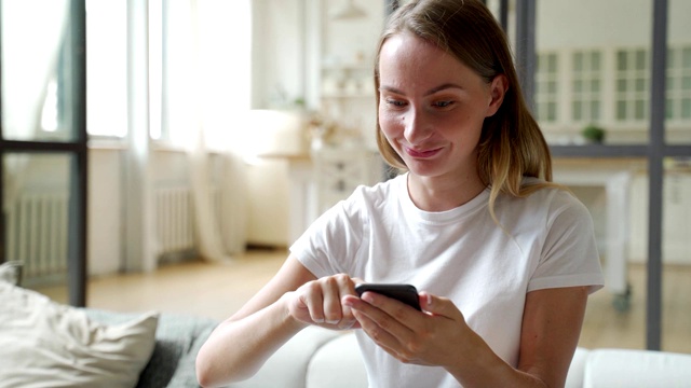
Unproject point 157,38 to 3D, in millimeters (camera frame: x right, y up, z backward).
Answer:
(-1416, 1172, -5594)

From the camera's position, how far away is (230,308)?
389 centimetres

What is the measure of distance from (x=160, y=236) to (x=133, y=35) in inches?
58.1

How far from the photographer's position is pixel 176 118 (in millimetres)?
5883

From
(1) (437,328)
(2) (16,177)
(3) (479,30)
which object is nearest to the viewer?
(1) (437,328)

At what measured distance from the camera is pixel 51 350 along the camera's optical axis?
1460 millimetres

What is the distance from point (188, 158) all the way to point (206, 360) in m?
4.94

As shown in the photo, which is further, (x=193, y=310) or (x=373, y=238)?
(x=193, y=310)

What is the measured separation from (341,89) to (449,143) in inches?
234

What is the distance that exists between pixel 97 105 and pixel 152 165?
59 centimetres

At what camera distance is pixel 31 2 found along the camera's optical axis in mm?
2436

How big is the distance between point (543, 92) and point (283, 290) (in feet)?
20.4

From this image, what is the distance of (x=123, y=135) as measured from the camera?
17.3 feet

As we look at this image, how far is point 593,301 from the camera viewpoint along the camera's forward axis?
9.69 ft

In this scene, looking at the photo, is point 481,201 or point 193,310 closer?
point 481,201

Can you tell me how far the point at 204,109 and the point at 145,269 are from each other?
1.43 m

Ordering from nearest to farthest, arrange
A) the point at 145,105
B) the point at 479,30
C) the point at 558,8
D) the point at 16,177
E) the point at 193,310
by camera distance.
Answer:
the point at 479,30 < the point at 16,177 < the point at 193,310 < the point at 145,105 < the point at 558,8

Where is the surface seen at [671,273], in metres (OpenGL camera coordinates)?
(0.91, -0.22, -2.08)

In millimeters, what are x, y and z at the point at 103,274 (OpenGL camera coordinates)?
(-1651, -548, -5070)

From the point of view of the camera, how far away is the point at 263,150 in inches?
239

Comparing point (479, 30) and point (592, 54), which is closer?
point (479, 30)

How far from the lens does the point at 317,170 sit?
489cm

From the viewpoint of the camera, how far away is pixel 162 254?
5660mm
